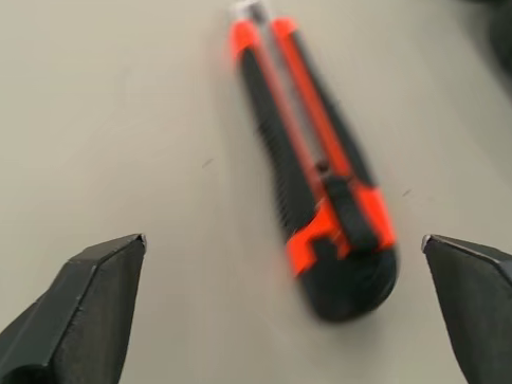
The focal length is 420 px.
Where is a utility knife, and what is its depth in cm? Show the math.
Location: (313, 174)
Edge pixels: (271, 168), (357, 143)
Size in the image = sqrt((357 - 271)^2 + (168 - 143)^2) = 90 px
Physical size ≈ 3.5 cm
Distance from the camera = focal length * physical size / size in the image = 420 * 3.5 / 90 = 16.3 cm
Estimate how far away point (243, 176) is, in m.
0.163
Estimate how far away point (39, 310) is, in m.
0.065
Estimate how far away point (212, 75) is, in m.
0.182
